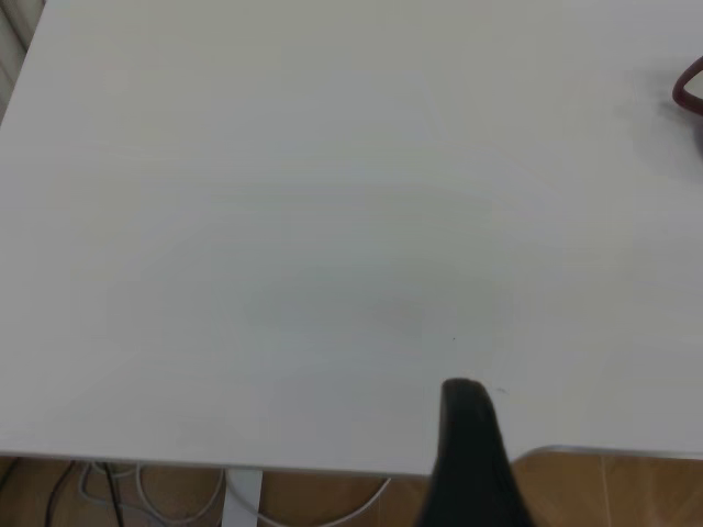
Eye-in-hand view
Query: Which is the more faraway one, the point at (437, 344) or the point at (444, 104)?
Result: point at (444, 104)
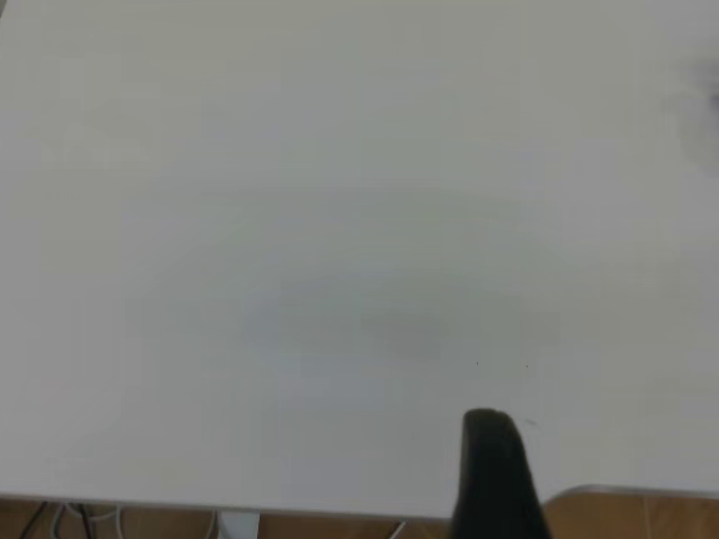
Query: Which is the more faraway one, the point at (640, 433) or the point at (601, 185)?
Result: point at (601, 185)
